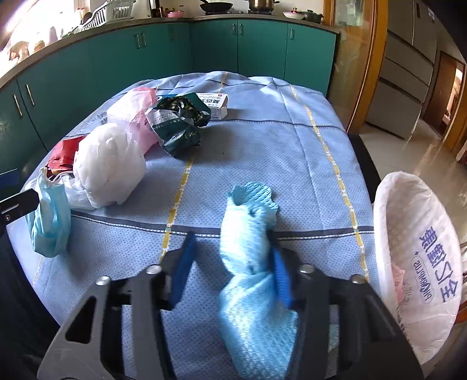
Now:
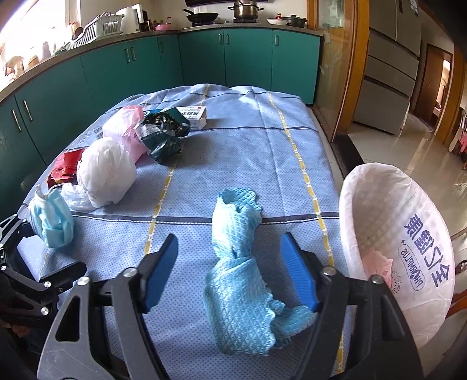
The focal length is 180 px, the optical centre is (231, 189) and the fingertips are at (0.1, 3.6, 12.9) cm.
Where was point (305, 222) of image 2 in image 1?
[343, 238]
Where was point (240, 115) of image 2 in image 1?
[263, 106]
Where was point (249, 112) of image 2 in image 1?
[273, 105]
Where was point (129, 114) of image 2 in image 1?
[139, 97]
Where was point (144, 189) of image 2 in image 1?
[154, 189]
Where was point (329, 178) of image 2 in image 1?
[363, 186]
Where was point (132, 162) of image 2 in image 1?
[141, 155]
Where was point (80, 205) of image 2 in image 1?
[78, 203]
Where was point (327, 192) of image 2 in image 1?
[362, 202]
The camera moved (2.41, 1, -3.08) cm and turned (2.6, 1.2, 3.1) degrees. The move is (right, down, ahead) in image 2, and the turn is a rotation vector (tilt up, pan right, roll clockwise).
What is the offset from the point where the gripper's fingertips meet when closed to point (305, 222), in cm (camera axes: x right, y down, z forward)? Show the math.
In image 1: (343, 238)
Lens distortion: too large to triangulate
Depth ≈ 15.7 cm
Right of the camera ≈ 7.0 cm
Down from the camera ≈ 3.1 cm
From the fingertips = (right, down, depth) - fingertips = (7.0, 3.1, 15.7) - (0.1, 3.6, 12.9) = (6.9, -0.5, 2.8) cm
Between the fingers? no
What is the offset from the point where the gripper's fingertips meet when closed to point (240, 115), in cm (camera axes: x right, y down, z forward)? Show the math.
In image 1: (263, 106)
Lens distortion: too large to triangulate
Depth ≈ 30.6 cm
Right of the camera ≈ 1.7 cm
Down from the camera ≈ -13.5 cm
From the fingertips = (right, down, depth) - fingertips = (1.7, -13.5, 30.6) - (0.1, 3.6, 12.9) = (1.6, -17.1, 17.7) cm
Between the fingers? no
